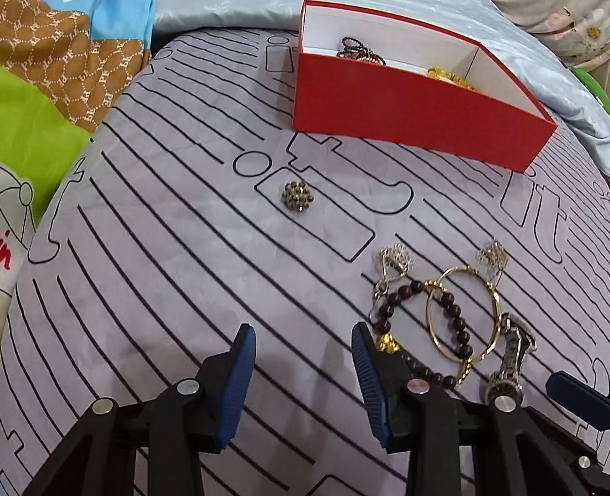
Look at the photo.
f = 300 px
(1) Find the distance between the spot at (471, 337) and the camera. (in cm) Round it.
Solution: 15 centimetres from the camera.
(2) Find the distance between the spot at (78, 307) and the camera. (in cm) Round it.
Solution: 13 centimetres from the camera.
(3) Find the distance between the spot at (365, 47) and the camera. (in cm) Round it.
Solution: 30 centimetres from the camera.
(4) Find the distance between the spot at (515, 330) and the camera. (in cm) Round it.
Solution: 15 centimetres from the camera.
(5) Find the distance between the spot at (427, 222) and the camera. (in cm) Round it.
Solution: 19 centimetres from the camera.
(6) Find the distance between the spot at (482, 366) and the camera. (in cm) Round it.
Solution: 14 centimetres from the camera.
